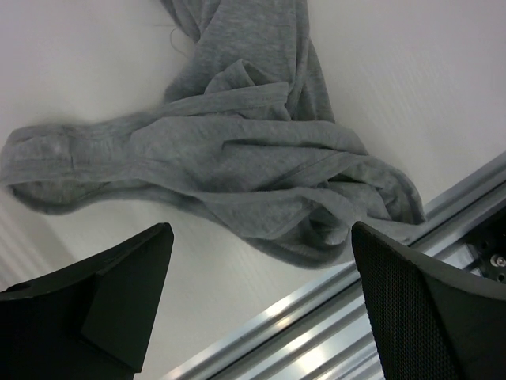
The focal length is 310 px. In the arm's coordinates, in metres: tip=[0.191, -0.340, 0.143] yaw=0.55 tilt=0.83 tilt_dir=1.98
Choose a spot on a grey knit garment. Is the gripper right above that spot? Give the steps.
Grey knit garment: pixel (243, 148)
Going straight down, the gripper lands at: (246, 214)
Error right in the picture ≈ -0.002 m
Error up in the picture ≈ 0.045 m
Picture right, in the arm's axes = (cos(yaw), sin(yaw)) = (cos(0.55), sin(0.55)) = (0.853, 0.523)
Picture up, in the arm's axes = (-sin(yaw), cos(yaw)) = (-0.523, 0.853)
Move = error right × picture right + error up × picture up = -0.002 × (0.853, 0.523) + 0.045 × (-0.523, 0.853) = (-0.025, 0.037) m
New position = tip + move = (0.191, -0.340) + (-0.025, 0.037) = (0.166, -0.303) m
Length of the move = √((-0.025)² + 0.037²) = 0.045 m
Lined up (within 0.02 m)? 0.045 ≥ 0.02, so no
